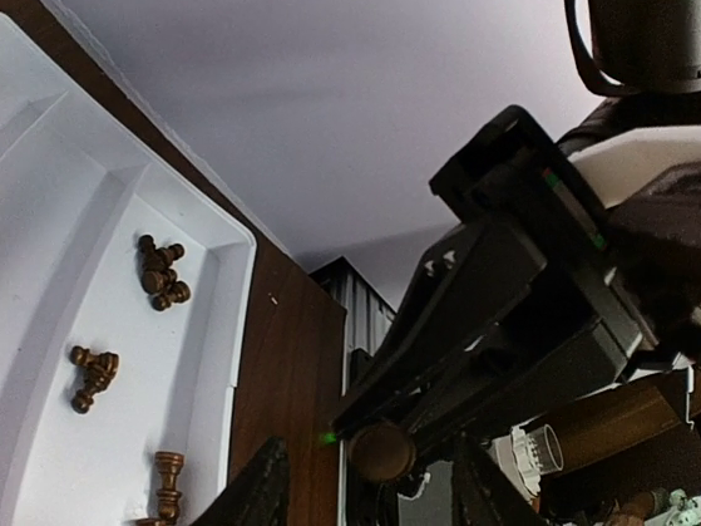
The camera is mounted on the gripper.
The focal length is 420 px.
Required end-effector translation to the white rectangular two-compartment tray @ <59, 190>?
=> Left by 20.2 cm / up by 2.2 cm / forward by 15.0 cm
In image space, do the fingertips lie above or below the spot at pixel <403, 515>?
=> Above
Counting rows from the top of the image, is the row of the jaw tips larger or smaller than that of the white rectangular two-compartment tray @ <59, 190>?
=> Larger
